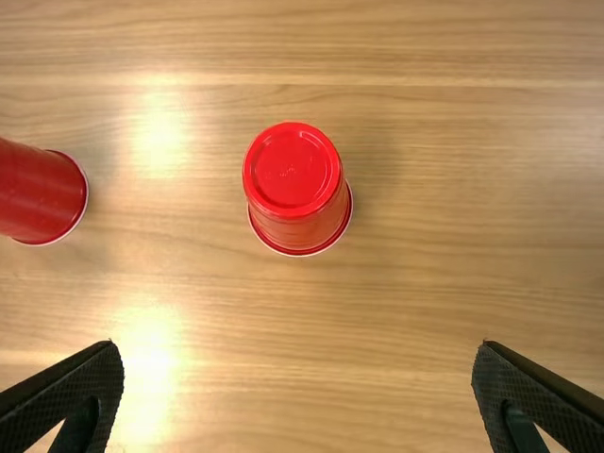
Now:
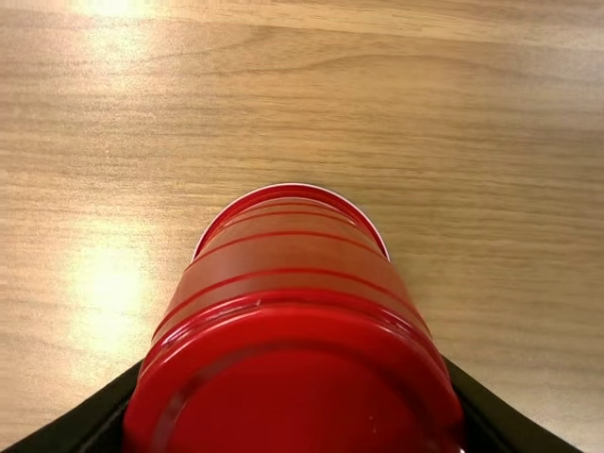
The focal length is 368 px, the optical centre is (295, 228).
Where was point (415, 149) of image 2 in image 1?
[358, 133]
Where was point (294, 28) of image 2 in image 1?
[298, 84]
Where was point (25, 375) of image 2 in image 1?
[161, 254]
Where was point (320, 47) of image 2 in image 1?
[310, 91]
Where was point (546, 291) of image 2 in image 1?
[435, 200]
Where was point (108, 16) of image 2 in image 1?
[215, 84]
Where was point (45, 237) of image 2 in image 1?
[179, 182]
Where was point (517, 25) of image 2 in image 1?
[401, 77]
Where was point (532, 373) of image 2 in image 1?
[434, 246]
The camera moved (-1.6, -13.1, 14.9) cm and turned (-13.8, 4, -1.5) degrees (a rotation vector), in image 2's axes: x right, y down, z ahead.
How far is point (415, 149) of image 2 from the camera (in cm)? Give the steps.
In image 1: (358, 133)
Lens distortion: small
With the camera's turn undone = (358, 133) rotated by (13.8, -4, 1.5) degrees = (340, 33)
Shift in y = 33 - 149 = -116 px
Pixels from centre = 33 - 228 = -195 px
Depth = (focal length × move down - pixels from centre × move ahead) / shift = (368 × (-13.1) - (-195) × 14.9) / (-116) = (-4820.8 - (-2905.5)) / (-116) = -1915.3 / (-116) = 16.5 cm
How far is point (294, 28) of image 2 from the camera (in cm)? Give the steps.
In image 1: (298, 84)
Lens distortion: small
With the camera's turn undone = (298, 84) rotated by (13.8, -4, 1.5) degrees = (276, -32)
Shift in y = -32 - 28 = -60 px
Pixels from centre = -32 - 228 = -260 px
Depth = (focal length × move down - pixels from centre × move ahead) / shift = (368 × (-13.1) - (-260) × 14.9) / (-60) = (-4820.8 - (-3874)) / (-60) = -946.8 / (-60) = 15.8 cm
